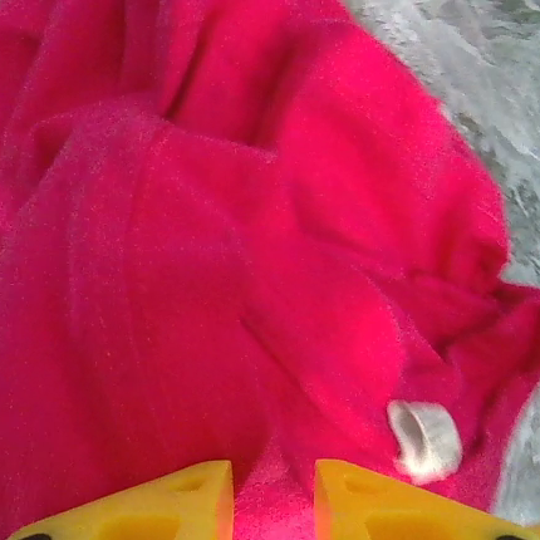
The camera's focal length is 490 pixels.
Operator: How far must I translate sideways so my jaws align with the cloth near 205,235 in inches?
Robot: left by 0.5 in
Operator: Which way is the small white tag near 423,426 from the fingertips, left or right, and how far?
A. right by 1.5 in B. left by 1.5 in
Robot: A
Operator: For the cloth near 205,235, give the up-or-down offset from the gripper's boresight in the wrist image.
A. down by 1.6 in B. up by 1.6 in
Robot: B
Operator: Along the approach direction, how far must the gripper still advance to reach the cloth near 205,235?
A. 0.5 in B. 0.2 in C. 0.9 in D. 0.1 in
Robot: C
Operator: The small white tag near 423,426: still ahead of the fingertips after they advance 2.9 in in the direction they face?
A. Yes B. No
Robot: B
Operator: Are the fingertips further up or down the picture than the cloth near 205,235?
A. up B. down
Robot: B
